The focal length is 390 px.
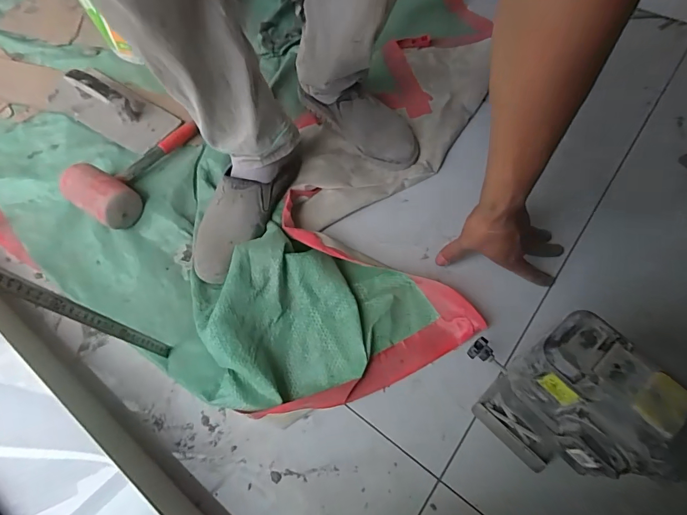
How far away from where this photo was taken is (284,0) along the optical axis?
85.5cm

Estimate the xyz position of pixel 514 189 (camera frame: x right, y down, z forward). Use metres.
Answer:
(0.173, -0.069, 0.399)

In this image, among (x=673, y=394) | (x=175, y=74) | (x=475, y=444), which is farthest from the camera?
(x=475, y=444)

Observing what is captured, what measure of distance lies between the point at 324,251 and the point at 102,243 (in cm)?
37.2

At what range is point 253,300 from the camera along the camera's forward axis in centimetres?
51.8

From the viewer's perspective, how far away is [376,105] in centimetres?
68.9

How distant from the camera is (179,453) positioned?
50.1cm

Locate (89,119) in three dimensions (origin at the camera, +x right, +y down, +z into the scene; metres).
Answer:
(-0.497, -0.270, 0.771)

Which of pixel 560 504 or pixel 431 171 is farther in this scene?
pixel 431 171

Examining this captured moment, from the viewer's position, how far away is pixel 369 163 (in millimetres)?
699

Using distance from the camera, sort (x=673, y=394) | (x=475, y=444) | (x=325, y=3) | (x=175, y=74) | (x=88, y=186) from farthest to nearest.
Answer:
1. (x=88, y=186)
2. (x=475, y=444)
3. (x=325, y=3)
4. (x=175, y=74)
5. (x=673, y=394)

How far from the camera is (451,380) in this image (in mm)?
524

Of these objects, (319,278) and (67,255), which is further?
(67,255)

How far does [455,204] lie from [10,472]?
71.1 cm

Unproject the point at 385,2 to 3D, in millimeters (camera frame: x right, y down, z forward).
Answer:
(47, -282, 436)

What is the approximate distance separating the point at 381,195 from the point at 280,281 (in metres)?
0.23

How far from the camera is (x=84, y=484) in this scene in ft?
1.50

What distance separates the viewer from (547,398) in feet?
1.14

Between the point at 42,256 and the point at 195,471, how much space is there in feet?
1.39

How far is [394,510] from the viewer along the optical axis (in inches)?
18.28

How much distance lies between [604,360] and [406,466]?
28.5 cm

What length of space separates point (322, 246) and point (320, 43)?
275 mm

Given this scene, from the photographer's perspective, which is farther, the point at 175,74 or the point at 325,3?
the point at 325,3
